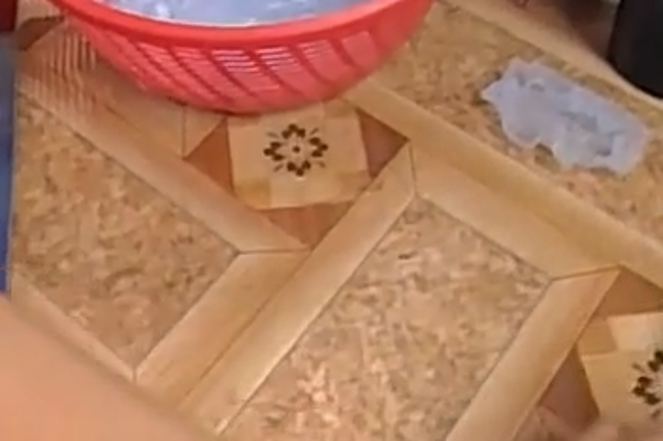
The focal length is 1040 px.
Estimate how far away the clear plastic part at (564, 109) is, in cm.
45.0
